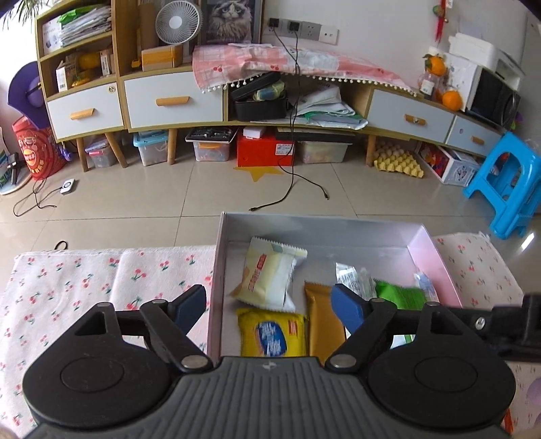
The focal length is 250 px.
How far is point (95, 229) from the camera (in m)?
0.71
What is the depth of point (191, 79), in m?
0.71
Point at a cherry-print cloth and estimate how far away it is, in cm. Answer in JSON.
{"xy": [85, 284], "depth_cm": 22.6}
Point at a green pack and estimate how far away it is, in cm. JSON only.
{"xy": [402, 295], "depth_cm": 20.5}
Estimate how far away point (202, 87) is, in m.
0.73
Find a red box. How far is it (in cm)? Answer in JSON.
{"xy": [264, 149], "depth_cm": 93.7}
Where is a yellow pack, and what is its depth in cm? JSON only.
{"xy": [271, 333], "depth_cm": 19.2}
